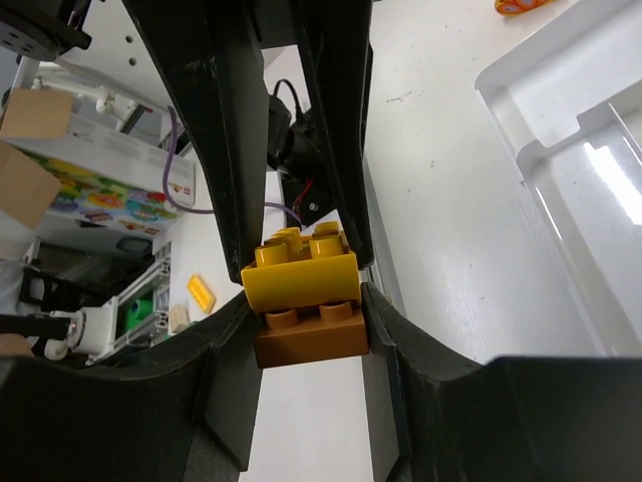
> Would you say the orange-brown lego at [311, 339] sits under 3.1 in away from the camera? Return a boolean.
False
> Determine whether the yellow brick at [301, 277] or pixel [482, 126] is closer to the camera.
The yellow brick at [301, 277]
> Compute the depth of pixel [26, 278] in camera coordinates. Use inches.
76.4 in
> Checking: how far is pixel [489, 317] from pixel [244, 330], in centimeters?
31.8 cm
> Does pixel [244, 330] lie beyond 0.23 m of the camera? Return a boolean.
False
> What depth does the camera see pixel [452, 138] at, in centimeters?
44.8 cm
